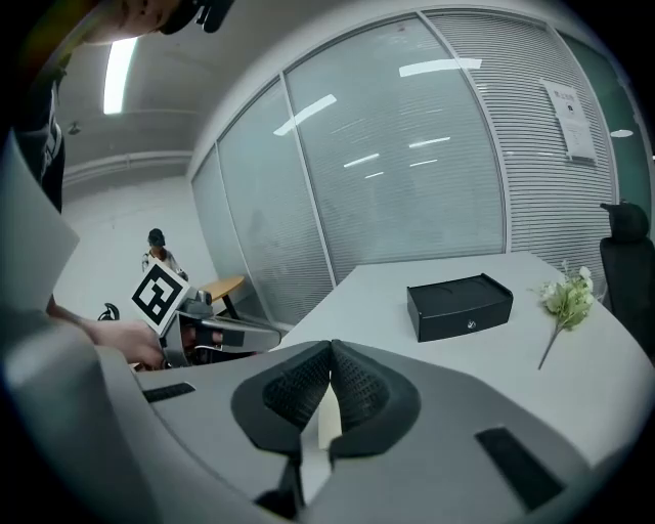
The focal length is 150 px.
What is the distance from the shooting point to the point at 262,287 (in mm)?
1672

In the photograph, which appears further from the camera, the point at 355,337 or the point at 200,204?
the point at 200,204

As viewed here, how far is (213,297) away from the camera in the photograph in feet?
3.627

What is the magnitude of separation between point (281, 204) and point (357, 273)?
840mm

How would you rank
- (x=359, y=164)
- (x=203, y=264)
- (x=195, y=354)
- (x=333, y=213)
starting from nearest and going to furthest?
(x=195, y=354) < (x=359, y=164) < (x=333, y=213) < (x=203, y=264)

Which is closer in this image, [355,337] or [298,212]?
[355,337]

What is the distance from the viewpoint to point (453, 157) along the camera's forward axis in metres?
0.593

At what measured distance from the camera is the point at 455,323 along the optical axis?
11.02 inches

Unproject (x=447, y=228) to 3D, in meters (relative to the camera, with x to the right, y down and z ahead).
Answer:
(0.656, -0.200, 0.727)

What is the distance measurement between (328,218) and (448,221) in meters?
0.755

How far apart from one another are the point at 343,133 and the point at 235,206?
128.9 centimetres

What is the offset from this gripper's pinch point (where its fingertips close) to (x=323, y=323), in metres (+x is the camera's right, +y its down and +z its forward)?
(-0.010, 0.144, 0.394)

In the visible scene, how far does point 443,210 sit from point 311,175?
873 millimetres

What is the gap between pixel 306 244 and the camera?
3.990 feet

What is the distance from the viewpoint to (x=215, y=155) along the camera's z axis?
4.596 feet

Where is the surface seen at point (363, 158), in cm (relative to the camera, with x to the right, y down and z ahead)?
(21.0, -64.5, 81.9)

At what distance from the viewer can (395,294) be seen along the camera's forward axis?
561 mm

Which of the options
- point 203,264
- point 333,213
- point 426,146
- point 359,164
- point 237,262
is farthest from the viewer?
point 203,264

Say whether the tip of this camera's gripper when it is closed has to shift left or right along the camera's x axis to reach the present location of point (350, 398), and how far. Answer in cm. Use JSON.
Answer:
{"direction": "right", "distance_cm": 2.0}

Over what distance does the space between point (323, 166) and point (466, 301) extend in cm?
106.2

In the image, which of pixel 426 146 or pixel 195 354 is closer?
pixel 195 354

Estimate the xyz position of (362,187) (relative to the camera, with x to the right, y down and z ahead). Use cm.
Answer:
(20.7, -47.4, 88.5)

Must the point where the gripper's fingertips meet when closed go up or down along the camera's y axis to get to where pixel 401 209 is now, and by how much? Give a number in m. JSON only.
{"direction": "up", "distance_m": 0.374}

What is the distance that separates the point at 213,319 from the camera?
0.523ft

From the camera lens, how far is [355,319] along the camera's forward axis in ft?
1.571

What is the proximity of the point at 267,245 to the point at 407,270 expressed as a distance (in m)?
1.217

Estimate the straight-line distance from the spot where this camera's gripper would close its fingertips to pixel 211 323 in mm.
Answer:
132
